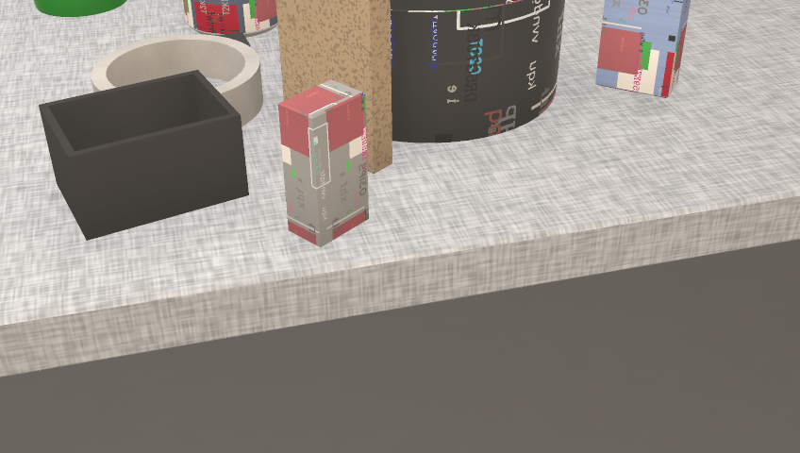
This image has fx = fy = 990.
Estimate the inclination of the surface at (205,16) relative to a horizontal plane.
Approx. 90°
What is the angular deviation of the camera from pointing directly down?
Approx. 57°
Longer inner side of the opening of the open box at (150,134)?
Approx. 72 millimetres
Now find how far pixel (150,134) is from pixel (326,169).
Approx. 83 millimetres
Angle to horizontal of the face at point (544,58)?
Approx. 89°
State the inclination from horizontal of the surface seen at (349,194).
Approx. 90°
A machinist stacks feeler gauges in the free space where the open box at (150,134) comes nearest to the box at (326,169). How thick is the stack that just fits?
Approx. 38 millimetres
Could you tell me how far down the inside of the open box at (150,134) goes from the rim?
Approx. 40 millimetres
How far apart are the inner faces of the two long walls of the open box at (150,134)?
Approx. 51 millimetres
